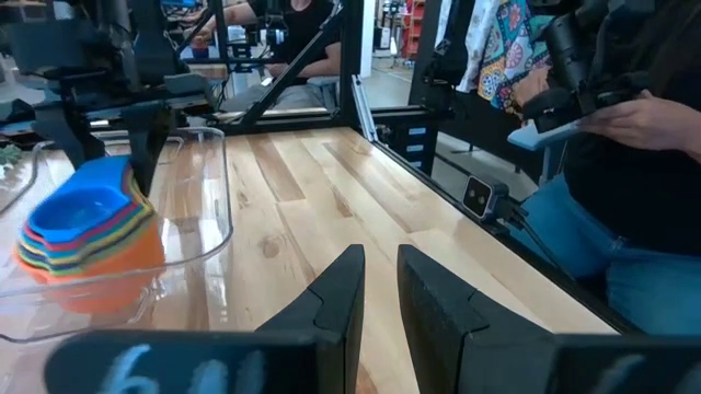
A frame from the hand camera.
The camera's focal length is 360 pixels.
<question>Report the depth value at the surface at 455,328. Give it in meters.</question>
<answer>0.063 meters.</answer>
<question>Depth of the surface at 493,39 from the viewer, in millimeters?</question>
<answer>2748 millimeters.</answer>
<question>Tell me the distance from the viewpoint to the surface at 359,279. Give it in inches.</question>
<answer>3.2 inches.</answer>
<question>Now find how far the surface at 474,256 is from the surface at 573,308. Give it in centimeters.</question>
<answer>10.0 centimeters.</answer>
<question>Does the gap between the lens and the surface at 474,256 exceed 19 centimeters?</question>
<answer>Yes.</answer>
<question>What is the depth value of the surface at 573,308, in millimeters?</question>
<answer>316 millimeters.</answer>
